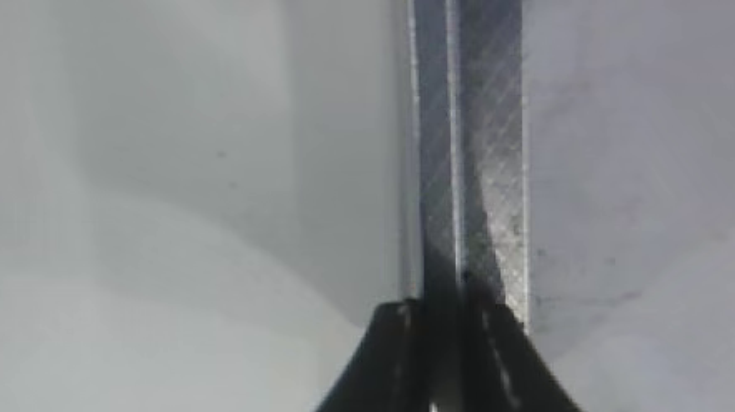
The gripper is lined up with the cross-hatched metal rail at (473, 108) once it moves 0 cm to the right and 4 cm up.
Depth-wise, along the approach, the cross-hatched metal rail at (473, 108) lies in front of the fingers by 1 cm.
